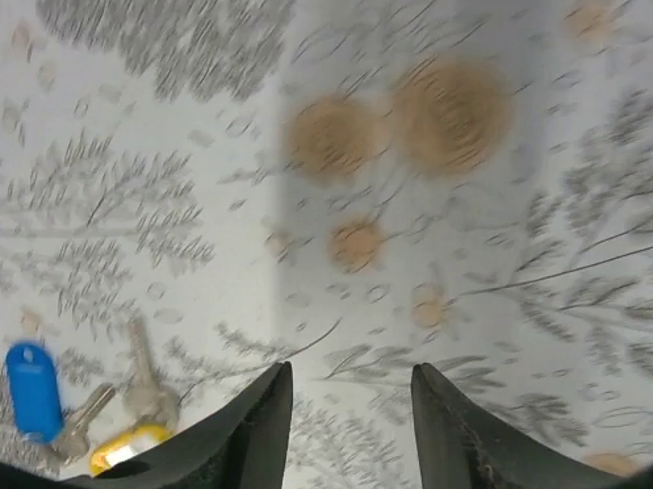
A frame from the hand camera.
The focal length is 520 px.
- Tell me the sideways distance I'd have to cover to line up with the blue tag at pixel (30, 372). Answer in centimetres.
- Probably 14.2cm to the left.
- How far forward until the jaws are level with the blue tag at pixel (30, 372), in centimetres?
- 4.0cm or so.
